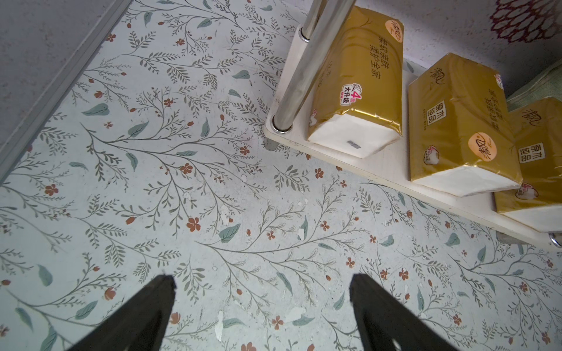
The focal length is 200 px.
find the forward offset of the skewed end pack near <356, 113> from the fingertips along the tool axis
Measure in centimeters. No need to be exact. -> 14 centimeters or so.
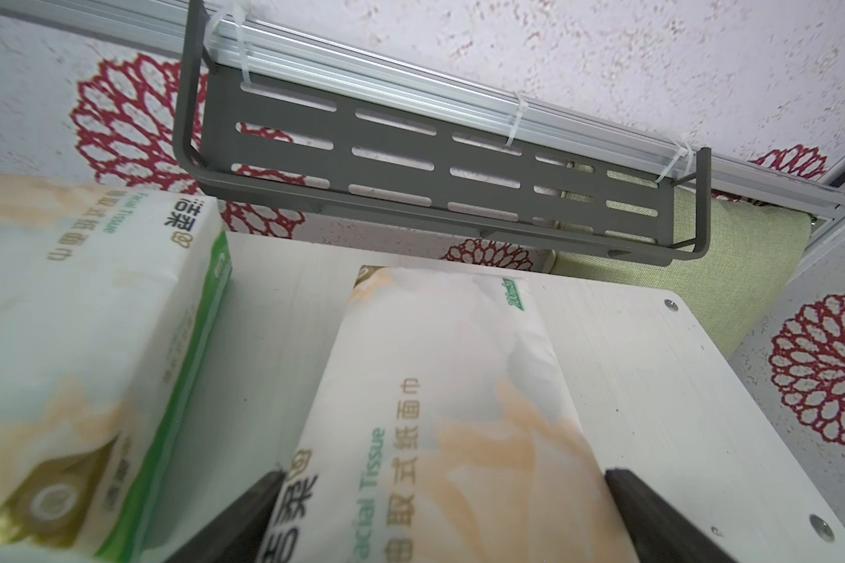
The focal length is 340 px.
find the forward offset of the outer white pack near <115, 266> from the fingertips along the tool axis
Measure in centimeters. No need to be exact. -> 5 centimeters or so.
